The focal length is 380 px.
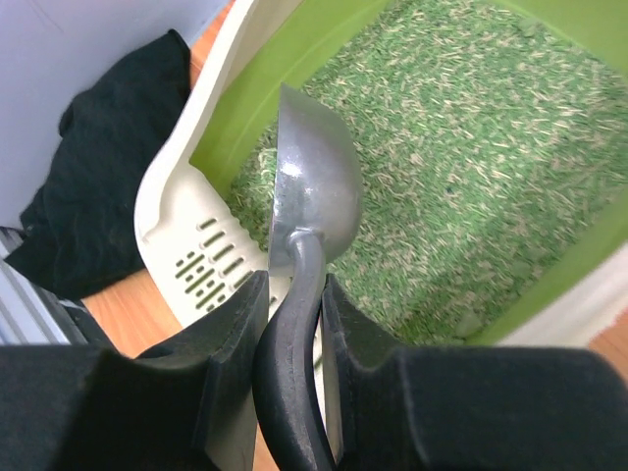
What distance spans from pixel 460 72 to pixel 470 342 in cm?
20.5

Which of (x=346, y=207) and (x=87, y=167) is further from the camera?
(x=87, y=167)

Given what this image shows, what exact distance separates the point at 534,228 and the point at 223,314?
0.257 m

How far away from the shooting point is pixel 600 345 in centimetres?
26.8

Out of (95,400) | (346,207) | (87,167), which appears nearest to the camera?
(95,400)

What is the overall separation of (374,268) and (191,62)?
28.9 centimetres

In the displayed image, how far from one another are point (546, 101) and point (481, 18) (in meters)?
0.086

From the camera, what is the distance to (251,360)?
0.103 metres

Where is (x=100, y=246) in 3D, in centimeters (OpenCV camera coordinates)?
(-19.0, 1.2, 34.3)

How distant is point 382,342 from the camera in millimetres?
81

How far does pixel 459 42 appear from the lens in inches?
11.73

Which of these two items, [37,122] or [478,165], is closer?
[478,165]

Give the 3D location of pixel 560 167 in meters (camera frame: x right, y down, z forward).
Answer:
(0.180, -0.047, 0.272)

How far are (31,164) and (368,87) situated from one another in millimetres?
382

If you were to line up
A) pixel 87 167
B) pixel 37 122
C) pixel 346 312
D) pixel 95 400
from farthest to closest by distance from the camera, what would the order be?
pixel 37 122 → pixel 87 167 → pixel 346 312 → pixel 95 400

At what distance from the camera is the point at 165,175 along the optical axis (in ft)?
0.853

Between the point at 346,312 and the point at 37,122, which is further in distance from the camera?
the point at 37,122

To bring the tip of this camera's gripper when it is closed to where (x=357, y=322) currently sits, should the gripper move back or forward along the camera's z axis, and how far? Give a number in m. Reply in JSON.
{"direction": "back", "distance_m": 0.055}

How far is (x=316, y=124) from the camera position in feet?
0.529

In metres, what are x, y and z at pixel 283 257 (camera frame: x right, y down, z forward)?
(-0.011, 0.010, 0.152)

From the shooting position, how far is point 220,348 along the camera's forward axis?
0.077 m

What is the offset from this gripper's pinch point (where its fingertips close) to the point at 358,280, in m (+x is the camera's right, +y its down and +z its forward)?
(0.042, 0.016, 0.138)

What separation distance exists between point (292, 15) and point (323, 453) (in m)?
0.279

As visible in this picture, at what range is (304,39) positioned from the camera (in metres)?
0.300

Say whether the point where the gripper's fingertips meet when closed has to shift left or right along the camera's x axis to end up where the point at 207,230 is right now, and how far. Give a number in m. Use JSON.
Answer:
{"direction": "left", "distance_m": 0.066}

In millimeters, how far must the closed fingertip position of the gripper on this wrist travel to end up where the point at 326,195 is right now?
37

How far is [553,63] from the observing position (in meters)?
0.280
